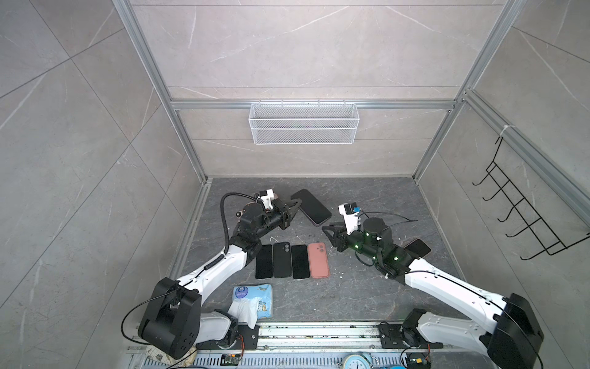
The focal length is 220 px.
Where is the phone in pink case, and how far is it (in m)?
(300, 265), 0.901 m
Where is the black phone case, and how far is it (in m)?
(282, 251), 0.951 m
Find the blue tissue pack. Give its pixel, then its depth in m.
(264, 291), 0.794 m
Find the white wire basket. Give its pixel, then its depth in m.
(298, 127), 0.956 m
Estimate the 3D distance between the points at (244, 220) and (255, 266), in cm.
37.0
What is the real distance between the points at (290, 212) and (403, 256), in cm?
34.3
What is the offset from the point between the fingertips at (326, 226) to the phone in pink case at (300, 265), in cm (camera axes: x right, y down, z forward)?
-8.7, 17.8, 13.8
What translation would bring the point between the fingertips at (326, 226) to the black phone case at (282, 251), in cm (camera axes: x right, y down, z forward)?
-16.5, 13.3, 18.7
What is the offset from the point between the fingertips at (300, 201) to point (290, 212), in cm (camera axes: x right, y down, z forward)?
-3.2, 3.5, -6.1
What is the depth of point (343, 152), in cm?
114.4
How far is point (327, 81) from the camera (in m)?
0.880
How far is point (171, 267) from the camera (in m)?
0.957
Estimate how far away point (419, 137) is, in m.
1.102
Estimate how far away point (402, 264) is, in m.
0.559
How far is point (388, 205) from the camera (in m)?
1.118
